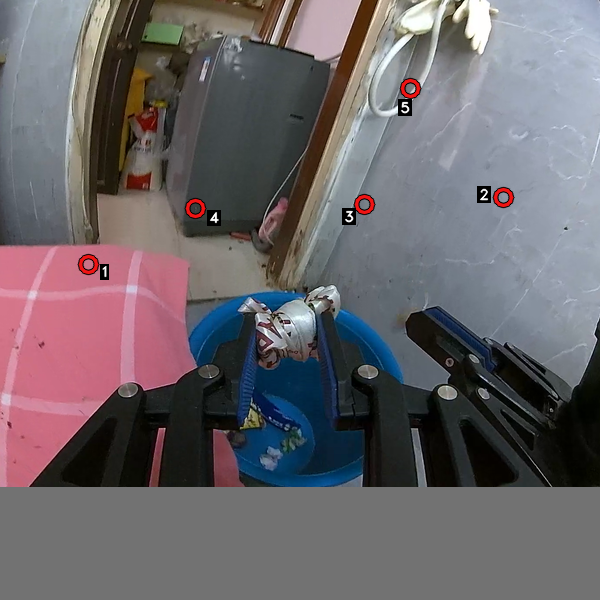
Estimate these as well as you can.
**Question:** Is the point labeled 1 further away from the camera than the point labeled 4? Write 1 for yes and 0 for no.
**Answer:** 0

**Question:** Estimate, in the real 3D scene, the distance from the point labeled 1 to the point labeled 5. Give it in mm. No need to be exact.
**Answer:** approx. 841 mm

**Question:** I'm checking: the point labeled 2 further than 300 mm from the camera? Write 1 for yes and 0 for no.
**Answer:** 1

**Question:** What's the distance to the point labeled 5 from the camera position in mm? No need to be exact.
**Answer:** approx. 645 mm

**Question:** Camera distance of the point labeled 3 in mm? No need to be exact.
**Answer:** approx. 835 mm

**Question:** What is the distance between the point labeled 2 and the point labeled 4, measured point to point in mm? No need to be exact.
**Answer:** approx. 1041 mm

